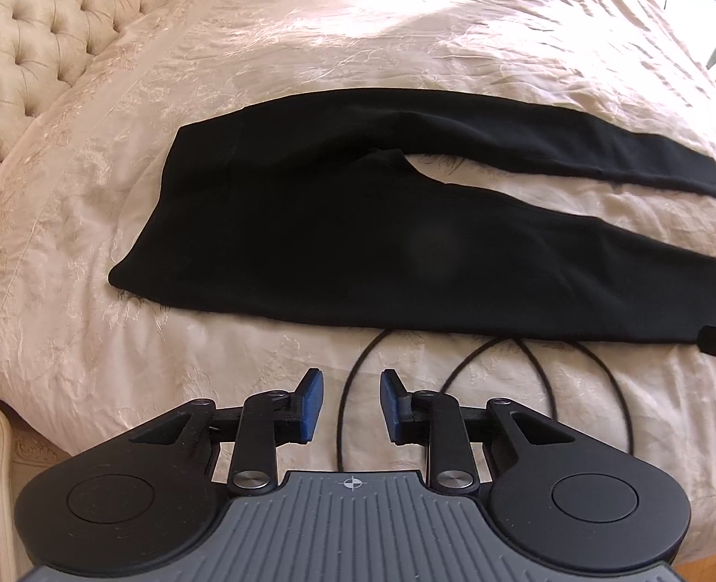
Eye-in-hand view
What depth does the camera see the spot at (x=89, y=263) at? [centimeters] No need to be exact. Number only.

34

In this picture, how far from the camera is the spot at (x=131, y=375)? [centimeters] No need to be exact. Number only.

25

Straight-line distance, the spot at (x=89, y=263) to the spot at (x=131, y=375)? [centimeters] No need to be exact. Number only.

21

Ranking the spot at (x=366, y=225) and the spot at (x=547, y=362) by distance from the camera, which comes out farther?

spot at (x=366, y=225)

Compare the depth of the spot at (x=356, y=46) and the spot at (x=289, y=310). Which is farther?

spot at (x=356, y=46)

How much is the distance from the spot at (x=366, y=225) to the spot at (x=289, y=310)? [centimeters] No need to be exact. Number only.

10

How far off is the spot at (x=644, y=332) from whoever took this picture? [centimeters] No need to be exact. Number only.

22

